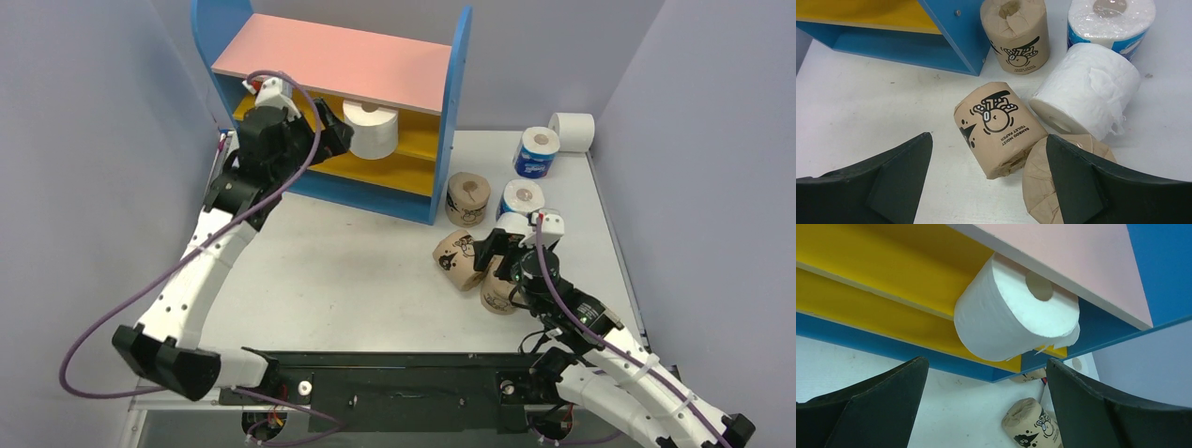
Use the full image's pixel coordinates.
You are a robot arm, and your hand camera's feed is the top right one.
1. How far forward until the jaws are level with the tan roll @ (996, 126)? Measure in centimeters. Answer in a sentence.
Along where the gripper points, the separation between its tips and the tan roll @ (996, 126) is 7.4 centimeters.
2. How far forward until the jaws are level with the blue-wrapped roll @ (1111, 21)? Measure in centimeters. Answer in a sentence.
Along where the gripper points, the separation between its tips and the blue-wrapped roll @ (1111, 21) is 17.1 centimeters.
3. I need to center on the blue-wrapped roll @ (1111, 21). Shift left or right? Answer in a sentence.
The blue-wrapped roll @ (1111, 21) lies to the gripper's right.
